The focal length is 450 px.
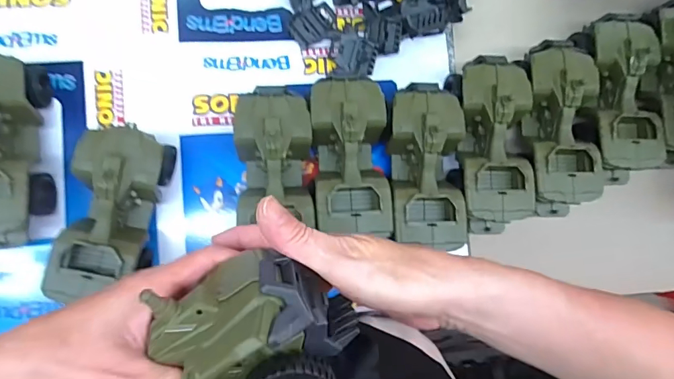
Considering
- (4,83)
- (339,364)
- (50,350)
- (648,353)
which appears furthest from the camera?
(4,83)

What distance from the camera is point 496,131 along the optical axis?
1.577ft

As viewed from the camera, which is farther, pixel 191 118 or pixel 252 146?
pixel 191 118

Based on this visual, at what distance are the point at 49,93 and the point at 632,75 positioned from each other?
64.2 cm

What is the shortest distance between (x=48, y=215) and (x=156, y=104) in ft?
0.532

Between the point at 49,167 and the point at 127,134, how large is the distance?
0.113 metres

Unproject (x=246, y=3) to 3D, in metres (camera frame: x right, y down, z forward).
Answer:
(-0.106, -0.218, 0.523)

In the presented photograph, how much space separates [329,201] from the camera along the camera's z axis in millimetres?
454

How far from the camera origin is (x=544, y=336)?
0.843 ft

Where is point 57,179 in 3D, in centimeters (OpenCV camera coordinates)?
(-30.1, -1.1, 48.1)

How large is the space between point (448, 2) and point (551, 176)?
232 millimetres

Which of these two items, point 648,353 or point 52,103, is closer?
point 648,353

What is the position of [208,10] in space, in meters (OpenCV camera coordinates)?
(-0.149, -0.207, 0.516)

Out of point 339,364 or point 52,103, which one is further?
point 52,103

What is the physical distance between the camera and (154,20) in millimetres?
509

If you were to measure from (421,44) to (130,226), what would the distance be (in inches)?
17.89

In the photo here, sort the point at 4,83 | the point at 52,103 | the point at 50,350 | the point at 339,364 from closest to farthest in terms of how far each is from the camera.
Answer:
1. the point at 50,350
2. the point at 339,364
3. the point at 4,83
4. the point at 52,103

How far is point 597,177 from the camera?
490 millimetres

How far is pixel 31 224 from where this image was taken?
17.85 inches

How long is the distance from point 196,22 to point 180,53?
0.041m

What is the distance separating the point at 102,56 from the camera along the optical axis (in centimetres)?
50.0

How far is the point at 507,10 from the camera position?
628mm

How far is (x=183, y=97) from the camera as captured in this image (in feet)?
1.663
